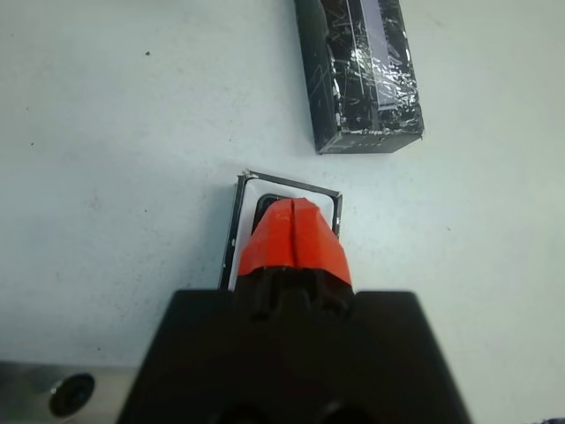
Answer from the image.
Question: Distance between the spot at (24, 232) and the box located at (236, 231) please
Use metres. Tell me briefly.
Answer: 0.083 meters or so.

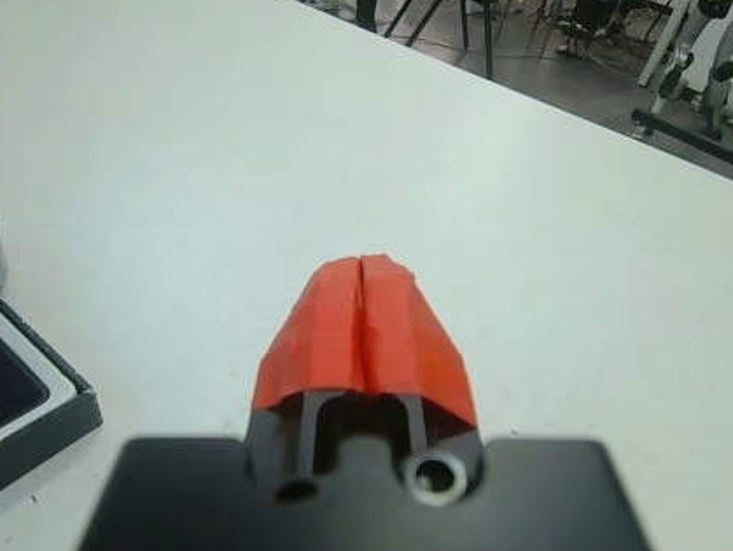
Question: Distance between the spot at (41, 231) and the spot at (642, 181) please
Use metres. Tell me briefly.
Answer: 0.468 meters or so.

